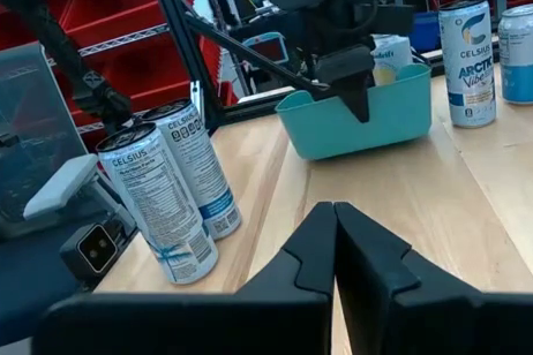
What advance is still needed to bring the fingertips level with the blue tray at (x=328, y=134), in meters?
Roughly 0.355 m.
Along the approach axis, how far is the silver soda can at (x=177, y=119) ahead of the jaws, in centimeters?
25.3 cm more.
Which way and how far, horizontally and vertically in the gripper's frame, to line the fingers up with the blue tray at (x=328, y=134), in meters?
To line the gripper up with the blue tray at (x=328, y=134) in its own frame, it should move 0.028 m right and 0.092 m down.
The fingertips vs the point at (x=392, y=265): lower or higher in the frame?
The fingertips are higher in the frame.
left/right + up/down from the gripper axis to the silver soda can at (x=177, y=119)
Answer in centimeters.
The gripper should go 12.8 cm left and 4.4 cm down.
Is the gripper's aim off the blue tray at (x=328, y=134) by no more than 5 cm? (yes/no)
no
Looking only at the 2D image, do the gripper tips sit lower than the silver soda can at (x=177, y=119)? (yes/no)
Yes.
